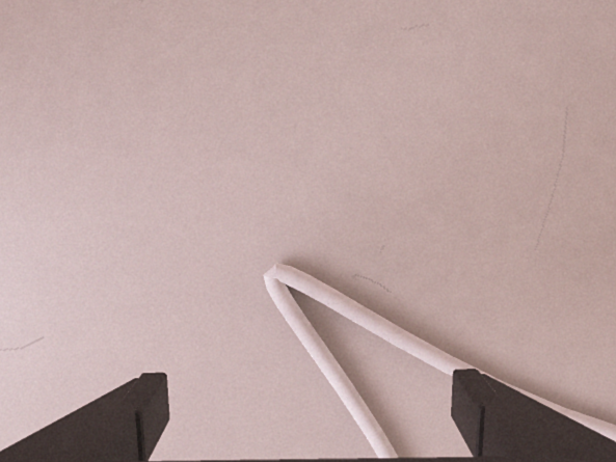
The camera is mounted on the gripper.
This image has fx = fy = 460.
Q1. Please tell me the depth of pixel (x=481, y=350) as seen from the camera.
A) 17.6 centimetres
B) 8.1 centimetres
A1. A)

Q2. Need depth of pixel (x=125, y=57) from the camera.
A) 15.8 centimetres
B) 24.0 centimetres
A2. A)

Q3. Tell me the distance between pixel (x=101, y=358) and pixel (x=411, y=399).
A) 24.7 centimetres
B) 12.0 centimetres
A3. B)

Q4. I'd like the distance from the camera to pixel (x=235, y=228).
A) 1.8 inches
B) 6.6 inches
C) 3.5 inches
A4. B)

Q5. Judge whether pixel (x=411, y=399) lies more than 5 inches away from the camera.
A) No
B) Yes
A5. B)

